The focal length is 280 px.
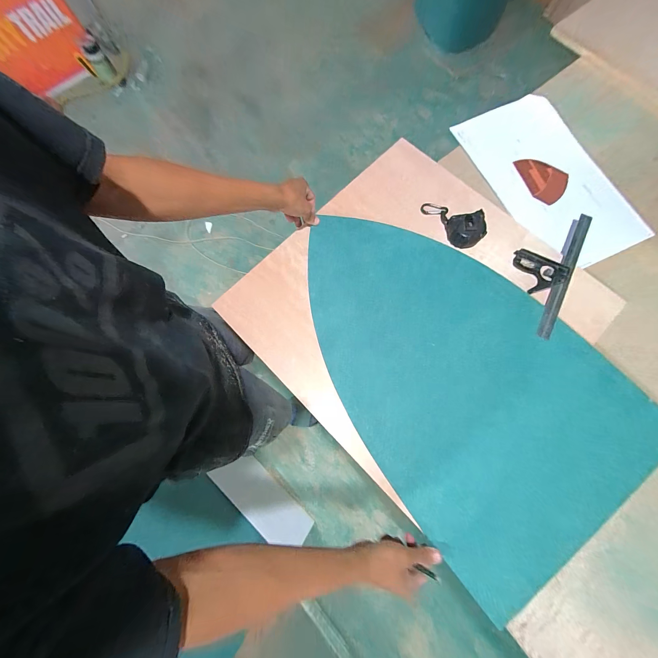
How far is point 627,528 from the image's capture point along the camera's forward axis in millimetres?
480

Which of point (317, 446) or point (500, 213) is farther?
point (317, 446)

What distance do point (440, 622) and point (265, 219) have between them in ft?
6.690

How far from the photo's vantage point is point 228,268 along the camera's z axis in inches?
59.11

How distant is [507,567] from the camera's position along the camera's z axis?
449mm

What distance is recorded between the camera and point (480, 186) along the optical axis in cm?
66.0

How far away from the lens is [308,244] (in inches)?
23.79

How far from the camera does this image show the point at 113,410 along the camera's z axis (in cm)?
23.2

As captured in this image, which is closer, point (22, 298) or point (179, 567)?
point (22, 298)

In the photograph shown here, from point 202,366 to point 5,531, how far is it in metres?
0.251

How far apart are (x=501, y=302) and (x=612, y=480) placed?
0.343m

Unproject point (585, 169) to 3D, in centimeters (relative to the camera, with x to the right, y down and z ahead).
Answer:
(57.8, -35.8, 62.2)

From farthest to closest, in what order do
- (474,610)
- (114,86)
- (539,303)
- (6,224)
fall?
(114,86) → (474,610) → (539,303) → (6,224)

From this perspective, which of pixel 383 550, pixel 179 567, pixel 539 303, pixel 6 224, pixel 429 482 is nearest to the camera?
pixel 6 224

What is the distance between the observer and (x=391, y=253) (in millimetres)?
587

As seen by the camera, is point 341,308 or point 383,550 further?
point 341,308

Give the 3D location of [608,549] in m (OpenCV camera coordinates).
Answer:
(0.480, 0.377, 0.474)

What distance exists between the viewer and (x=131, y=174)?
35.8 cm

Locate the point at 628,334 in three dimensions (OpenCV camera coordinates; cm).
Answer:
(59.8, 1.0, 55.2)

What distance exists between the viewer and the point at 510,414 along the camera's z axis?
19.56 inches

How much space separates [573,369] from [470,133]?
579 mm

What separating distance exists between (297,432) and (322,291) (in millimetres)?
907

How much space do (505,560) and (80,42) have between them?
3057 millimetres
